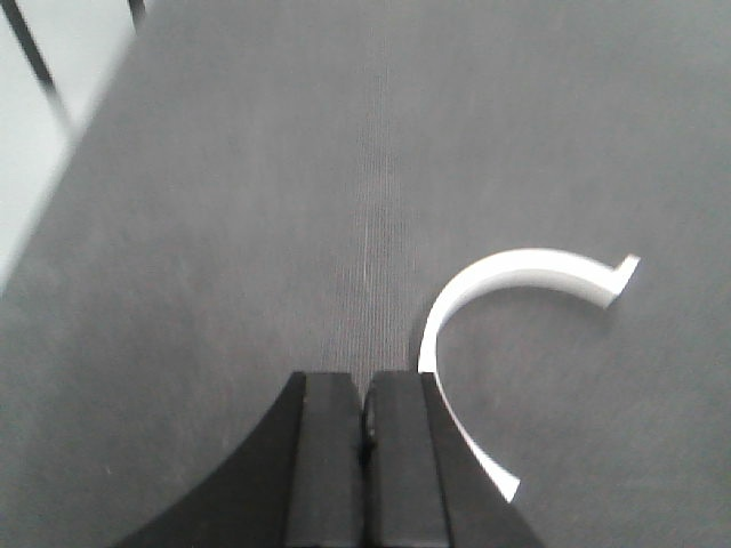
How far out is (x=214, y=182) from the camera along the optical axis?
0.443 m

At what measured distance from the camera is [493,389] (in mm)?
343

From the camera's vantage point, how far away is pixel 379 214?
42.5cm

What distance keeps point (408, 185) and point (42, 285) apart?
0.887 feet

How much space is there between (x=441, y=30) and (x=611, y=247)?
28.8cm

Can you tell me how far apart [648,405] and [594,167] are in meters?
0.201

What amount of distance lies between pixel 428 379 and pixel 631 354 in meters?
0.307

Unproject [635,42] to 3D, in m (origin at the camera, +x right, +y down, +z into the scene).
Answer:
(0.283, -0.207, 0.568)

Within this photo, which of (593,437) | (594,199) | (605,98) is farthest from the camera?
(605,98)

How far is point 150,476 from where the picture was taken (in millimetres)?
311

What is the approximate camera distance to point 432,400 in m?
0.098

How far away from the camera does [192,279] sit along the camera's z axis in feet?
1.276

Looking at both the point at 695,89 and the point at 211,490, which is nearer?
the point at 211,490

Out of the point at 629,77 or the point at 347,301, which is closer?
the point at 347,301

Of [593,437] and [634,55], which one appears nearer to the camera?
[593,437]

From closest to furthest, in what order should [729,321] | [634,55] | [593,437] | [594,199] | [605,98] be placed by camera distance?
[593,437], [729,321], [594,199], [605,98], [634,55]

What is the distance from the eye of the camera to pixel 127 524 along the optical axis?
29.5cm

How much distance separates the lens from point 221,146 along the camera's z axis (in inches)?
18.34

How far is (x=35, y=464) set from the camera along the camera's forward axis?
0.313m

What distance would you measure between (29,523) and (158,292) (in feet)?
0.485

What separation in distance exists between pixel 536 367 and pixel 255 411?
0.174 meters

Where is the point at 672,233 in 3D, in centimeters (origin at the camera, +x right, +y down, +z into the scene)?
(23.6, -1.2, 42.0)

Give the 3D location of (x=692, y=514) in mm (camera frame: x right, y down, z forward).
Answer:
(183, 142, 304)
